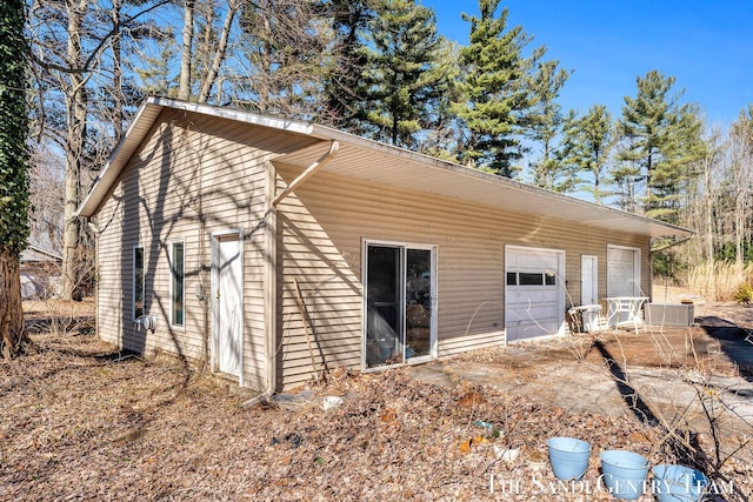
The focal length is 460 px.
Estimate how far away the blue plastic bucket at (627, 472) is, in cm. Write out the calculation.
Edges: (624, 450), (624, 499)
Physical size: about 30.3 cm
Size in pixels = 499 - 450 = 49 px
Distance = focal length * physical size / size in pixels = 460 * 30.3 / 49 = 284.4 cm
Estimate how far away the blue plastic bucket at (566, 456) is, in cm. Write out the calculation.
Edges: (568, 436), (568, 480)
Physical size: about 28.5 cm
Size in pixels = 480 - 436 = 44 px
Distance = focal length * physical size / size in pixels = 460 * 28.5 / 44 = 298.0 cm
